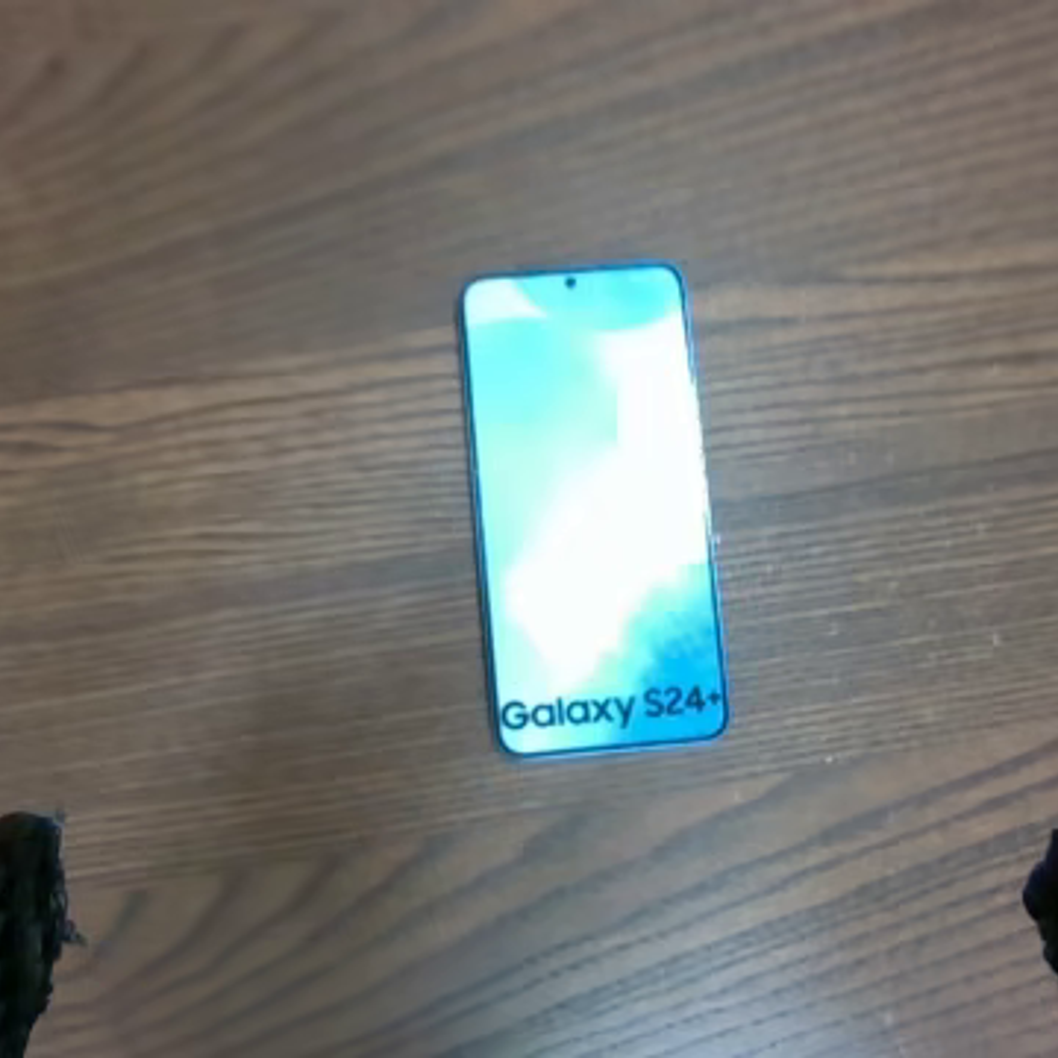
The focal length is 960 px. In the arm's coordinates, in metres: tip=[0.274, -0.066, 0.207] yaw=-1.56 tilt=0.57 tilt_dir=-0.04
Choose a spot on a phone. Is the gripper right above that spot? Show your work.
Phone: pixel (603, 645)
Where the gripper would land: (498, 713)
Gap right in the image ≈ 0.034 m
Gap up in the image ≈ 0.022 m
Image right, in the arm's axes = (cos(yaw), sin(yaw)) = (cos(-1.56), sin(-1.56)) = (0.011, -1.000)
Image up, in the arm's axes = (-sin(yaw), cos(yaw)) = (1.000, 0.011)
Move = gap right × image right + gap up × image up = 0.034 × (0.011, -1.000) + 0.022 × (1.000, 0.011) = (0.022, -0.034) m
Target = tip + move = (0.274, -0.066) + (0.022, -0.034) = (0.296, -0.100) m
Distance to move = √(0.022² + (-0.034)²) = 0.040 m
Lined up (within 0.02 m)? 0.040 ≥ 0.02, so no
